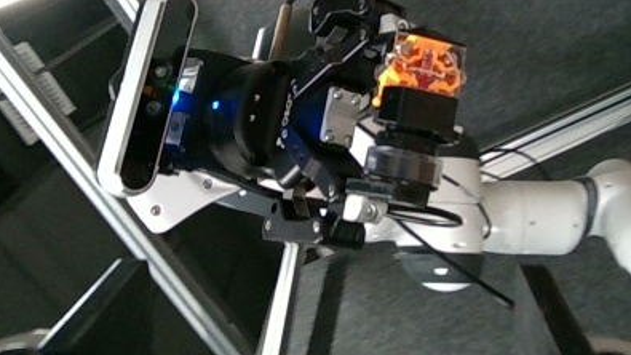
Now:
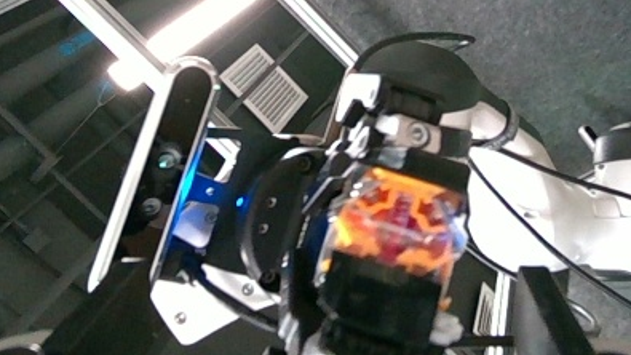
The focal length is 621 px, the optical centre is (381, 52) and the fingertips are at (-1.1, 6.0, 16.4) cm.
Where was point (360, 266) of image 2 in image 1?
[407, 92]
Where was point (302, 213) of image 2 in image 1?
[289, 101]
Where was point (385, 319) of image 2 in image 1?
[425, 121]
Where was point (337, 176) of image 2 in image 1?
[337, 62]
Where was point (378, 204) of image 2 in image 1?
[413, 57]
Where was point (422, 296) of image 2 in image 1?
[445, 106]
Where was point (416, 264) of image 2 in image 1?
[440, 89]
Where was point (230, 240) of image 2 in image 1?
[202, 139]
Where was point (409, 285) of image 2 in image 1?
[437, 100]
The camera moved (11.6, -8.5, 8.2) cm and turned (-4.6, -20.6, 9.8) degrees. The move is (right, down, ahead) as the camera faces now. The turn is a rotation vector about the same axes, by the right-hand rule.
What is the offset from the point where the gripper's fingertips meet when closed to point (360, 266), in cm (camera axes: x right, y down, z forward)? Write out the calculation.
Same point in image 1: (407, 92)
Lens distortion: small
With the camera's turn undone = (407, 92) rotated by (4.6, 20.6, -9.8) degrees = (646, 17)
Parallax in x = 646 - 360 = 286 px
Pixels from centre = 646 - 381 = 265 px
Depth = (focal length * move right - pixels from centre * move ahead) / parallax = (621 * 11.6 - 265 * 8.2) / 286 = (7203.6 - 2173) / 286 = 5030.6 / 286 = 17.6 cm
Right of the camera = (x - centre x) * depth / focal length = (360 - 381) * 17.6 / 621 = -0.6 cm
Down from the camera = (y - centre y) * depth / focal length = (266 - 52) * 17.6 / 621 = 6.1 cm
Offset = (right, down, depth) - fingertips = (-0.6, 6.1, 17.6) - (-1.1, 6.0, 16.4) = (0.5, 0.1, 1.2) cm
Would closing now pinch that exact spot? maybe
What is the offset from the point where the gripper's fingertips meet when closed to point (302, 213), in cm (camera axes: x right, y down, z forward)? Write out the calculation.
Same point in image 1: (289, 101)
Lens distortion: small
With the camera's turn undone = (289, 101) rotated by (4.6, 20.6, -9.8) degrees = (519, 47)
Parallax in x = 519 - 302 = 217 px
Pixels from centre = 519 - 381 = 138 px
Depth = (focal length * move right - pixels from centre * move ahead) / parallax = (621 * 11.6 - 138 * 8.2) / 217 = (7203.6 - 1131.6) / 217 = 6072 / 217 = 28.0 cm
Right of the camera = (x - centre x) * depth / focal length = (302 - 381) * 28.0 / 621 = -3.6 cm
Down from the camera = (y - centre y) * depth / focal length = (213 - 52) * 28.0 / 621 = 7.3 cm
Offset = (right, down, depth) - fingertips = (-3.6, 7.3, 28.0) - (-1.1, 6.0, 16.4) = (-2.5, 1.3, 11.6) cm
Would closing now pinch that exact spot? no
